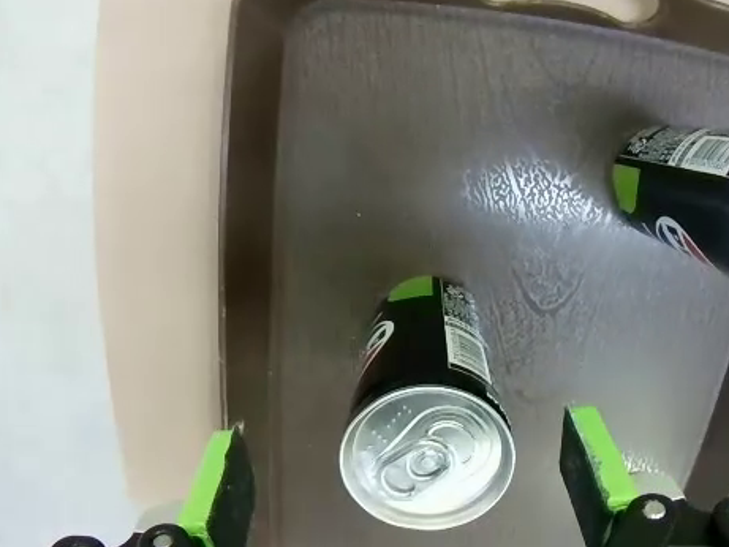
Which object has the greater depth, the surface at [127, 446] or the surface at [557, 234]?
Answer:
The surface at [127, 446].
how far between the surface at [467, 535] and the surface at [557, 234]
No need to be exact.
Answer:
7 inches.
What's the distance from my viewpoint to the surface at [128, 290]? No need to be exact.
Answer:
11 inches.
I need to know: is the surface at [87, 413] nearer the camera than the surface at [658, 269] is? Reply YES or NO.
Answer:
NO.
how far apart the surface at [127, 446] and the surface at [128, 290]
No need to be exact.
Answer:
4 inches.
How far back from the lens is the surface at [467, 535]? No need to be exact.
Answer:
12 inches.
